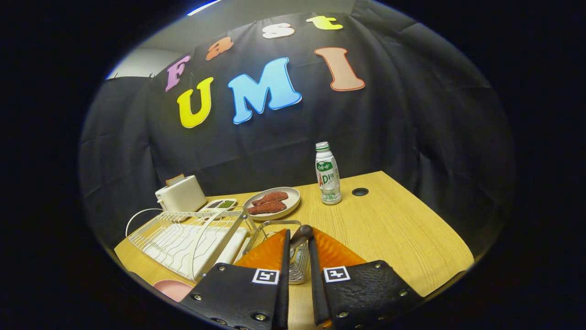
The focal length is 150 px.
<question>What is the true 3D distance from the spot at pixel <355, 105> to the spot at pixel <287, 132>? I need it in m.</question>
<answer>roughly 0.300m</answer>
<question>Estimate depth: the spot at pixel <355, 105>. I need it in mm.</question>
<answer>roughly 498mm</answer>
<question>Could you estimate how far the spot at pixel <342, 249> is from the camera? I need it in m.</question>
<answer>roughly 0.098m</answer>
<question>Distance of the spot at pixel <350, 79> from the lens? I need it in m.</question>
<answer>roughly 0.466m</answer>
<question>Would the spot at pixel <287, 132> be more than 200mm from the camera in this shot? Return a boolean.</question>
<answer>true</answer>
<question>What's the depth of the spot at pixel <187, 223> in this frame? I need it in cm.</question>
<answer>roughly 43.0cm</answer>
